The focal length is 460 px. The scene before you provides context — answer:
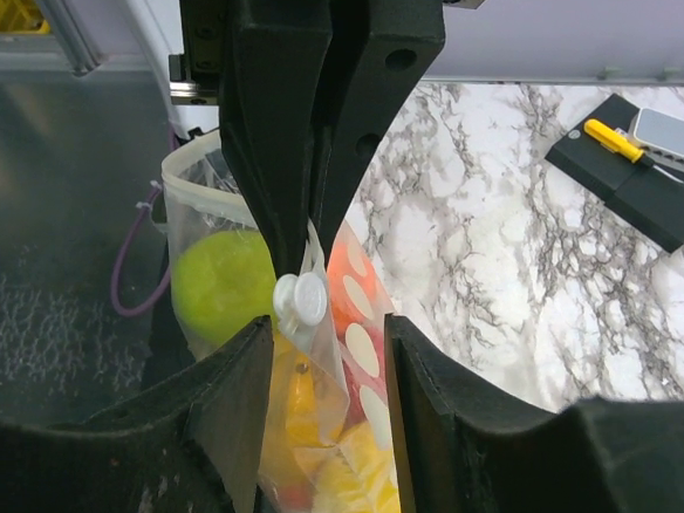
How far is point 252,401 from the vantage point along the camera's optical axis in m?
0.118

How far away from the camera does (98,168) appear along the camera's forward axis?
61.3 cm

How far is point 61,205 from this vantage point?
0.584 m

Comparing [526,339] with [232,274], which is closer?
[232,274]

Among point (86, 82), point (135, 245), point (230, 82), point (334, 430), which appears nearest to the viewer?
point (230, 82)

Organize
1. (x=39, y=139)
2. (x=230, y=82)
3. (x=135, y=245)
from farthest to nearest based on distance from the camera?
(x=39, y=139) → (x=135, y=245) → (x=230, y=82)

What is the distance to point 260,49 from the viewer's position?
105mm

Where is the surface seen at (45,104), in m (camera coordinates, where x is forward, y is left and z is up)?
(0.672, 0.432, 0.221)

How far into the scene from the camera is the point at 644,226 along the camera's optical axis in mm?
566

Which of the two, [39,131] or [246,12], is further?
[39,131]

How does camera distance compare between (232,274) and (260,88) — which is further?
(232,274)

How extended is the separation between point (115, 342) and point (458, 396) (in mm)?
498

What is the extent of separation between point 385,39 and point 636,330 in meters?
0.533

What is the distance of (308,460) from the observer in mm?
184

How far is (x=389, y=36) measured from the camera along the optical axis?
0.108 metres

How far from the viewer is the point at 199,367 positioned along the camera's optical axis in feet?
0.326

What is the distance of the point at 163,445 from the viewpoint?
0.063 meters

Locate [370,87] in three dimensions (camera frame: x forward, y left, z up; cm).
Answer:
(12.3, -0.8, 4.5)

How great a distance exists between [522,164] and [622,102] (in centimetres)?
18.6

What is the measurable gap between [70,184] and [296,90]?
1.941 feet

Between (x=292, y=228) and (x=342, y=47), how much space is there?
0.201 ft

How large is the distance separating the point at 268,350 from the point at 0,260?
0.556 m

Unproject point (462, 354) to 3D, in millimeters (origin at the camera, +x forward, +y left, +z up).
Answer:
(494, -131, -106)
